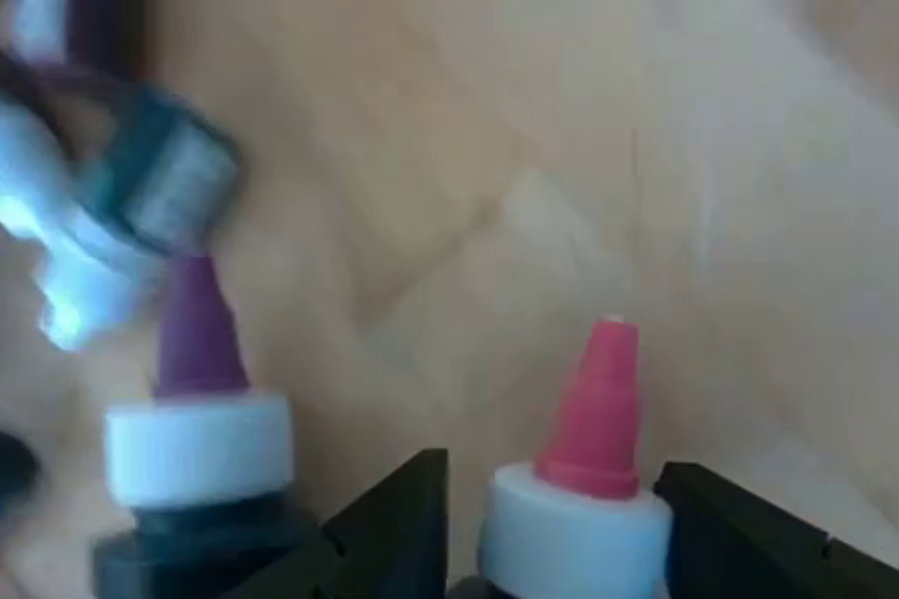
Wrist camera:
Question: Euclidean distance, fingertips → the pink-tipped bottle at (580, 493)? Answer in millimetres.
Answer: 23 millimetres.

